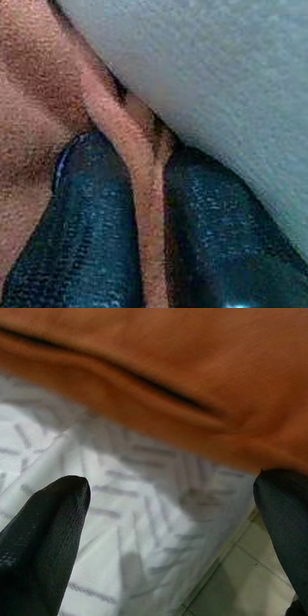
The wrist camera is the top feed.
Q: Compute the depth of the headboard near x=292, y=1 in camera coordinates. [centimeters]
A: Its depth is about 5.7 centimeters.
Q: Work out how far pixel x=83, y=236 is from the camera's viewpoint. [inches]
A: 2.5 inches from the camera.
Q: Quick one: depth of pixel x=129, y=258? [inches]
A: Close to 2.5 inches.
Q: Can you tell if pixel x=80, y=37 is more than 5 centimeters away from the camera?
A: Yes
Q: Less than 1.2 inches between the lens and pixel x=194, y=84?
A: No
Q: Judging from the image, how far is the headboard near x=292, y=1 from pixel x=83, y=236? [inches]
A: Looks like 1.3 inches.
